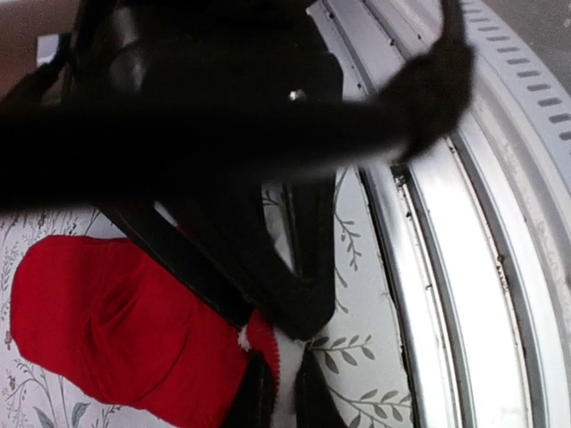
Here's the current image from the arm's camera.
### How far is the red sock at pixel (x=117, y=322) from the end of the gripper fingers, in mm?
82

